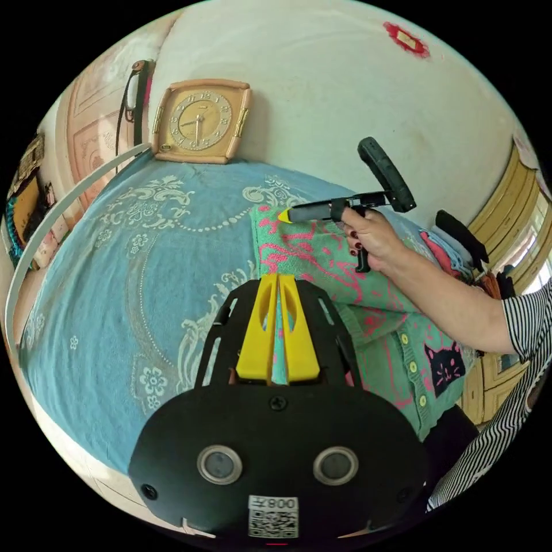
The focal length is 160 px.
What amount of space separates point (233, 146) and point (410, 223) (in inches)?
48.92

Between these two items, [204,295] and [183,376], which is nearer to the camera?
[183,376]

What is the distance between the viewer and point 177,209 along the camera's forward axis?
14.20 inches

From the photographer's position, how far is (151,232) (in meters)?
0.299

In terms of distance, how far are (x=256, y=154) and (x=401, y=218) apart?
997mm

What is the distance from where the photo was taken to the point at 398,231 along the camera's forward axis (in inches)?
27.35

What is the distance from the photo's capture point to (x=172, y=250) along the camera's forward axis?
0.290 m

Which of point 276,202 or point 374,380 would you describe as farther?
point 276,202

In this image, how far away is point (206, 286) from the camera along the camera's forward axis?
0.270 m

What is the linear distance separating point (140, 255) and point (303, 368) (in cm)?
36.7

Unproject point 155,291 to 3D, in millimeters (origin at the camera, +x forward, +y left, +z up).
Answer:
(235, 213, -20)

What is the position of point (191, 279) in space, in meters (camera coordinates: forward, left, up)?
(0.269, 0.155, 0.002)

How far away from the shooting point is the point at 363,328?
0.898ft

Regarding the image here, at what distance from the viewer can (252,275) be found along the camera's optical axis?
12.07 inches

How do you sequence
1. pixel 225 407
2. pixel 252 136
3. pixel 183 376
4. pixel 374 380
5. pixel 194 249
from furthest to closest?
pixel 252 136 > pixel 194 249 > pixel 374 380 > pixel 183 376 > pixel 225 407

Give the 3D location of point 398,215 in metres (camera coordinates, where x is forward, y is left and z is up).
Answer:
(0.880, -0.845, 0.451)

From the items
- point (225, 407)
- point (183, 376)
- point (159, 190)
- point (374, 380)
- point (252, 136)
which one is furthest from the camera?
point (252, 136)

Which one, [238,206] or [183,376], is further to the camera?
[238,206]

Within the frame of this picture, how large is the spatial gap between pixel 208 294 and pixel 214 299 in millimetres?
15

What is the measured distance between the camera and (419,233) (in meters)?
0.862

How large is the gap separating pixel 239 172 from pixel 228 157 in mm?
107

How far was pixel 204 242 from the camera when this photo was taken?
32.3cm

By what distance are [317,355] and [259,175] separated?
683 mm
